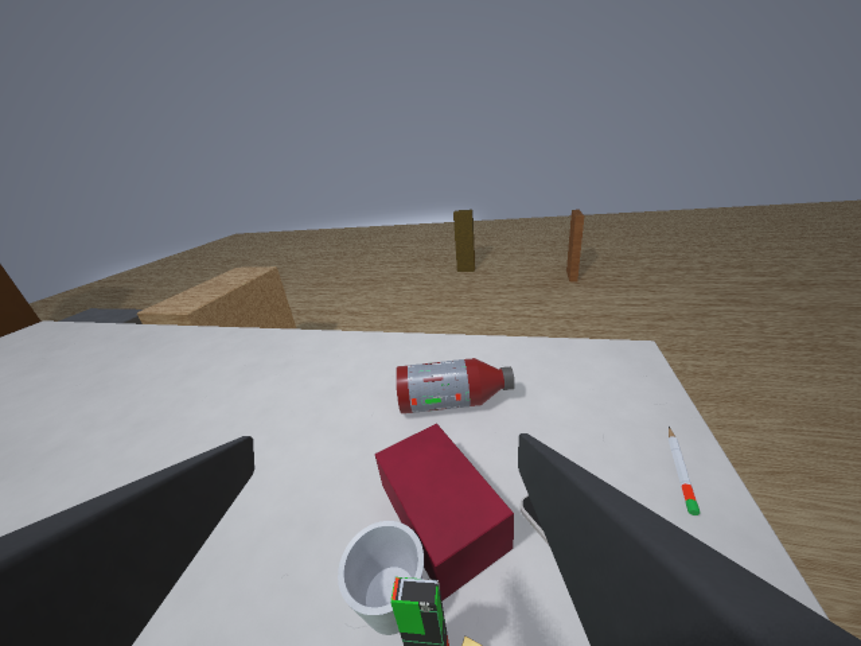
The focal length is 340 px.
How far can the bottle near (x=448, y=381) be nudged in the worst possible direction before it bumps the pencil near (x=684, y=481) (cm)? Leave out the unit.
16.9
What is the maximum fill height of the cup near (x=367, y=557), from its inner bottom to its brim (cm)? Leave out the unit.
4.3
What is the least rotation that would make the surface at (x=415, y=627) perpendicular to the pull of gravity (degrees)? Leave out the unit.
90
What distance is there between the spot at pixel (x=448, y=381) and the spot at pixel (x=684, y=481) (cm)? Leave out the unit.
25.0
